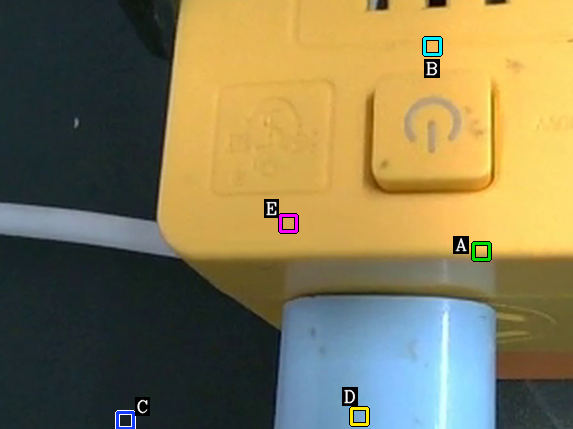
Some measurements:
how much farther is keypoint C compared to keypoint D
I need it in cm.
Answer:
It's 9.0 centimeters deeper.
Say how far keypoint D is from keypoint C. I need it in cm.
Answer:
approx 10.3 centimeters
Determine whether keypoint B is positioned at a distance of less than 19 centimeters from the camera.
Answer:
Yes
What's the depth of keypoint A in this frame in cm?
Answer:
7.0 centimeters or so.
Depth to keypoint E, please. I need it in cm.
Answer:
I'd say 7.6 centimeters.
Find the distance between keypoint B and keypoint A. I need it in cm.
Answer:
The distance is about 2.3 centimeters.
